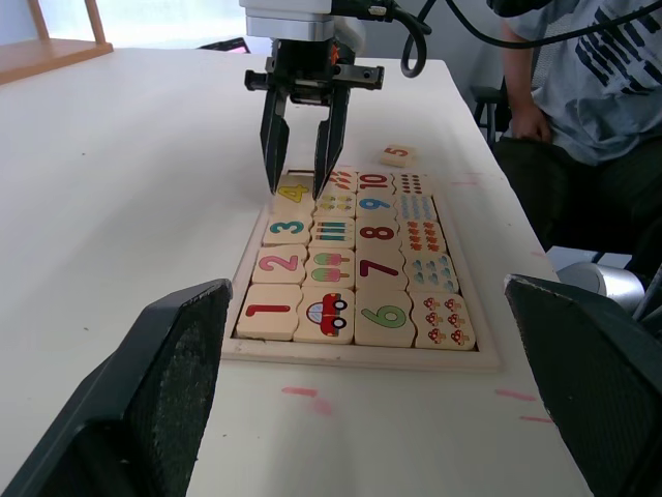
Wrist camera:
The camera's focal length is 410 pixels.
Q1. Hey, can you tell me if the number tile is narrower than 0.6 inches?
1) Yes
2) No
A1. 2)

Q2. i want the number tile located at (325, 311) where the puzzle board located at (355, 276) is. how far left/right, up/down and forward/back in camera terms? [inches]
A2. right by 0.6 inches / up by 0.6 inches / forward by 1.0 inches

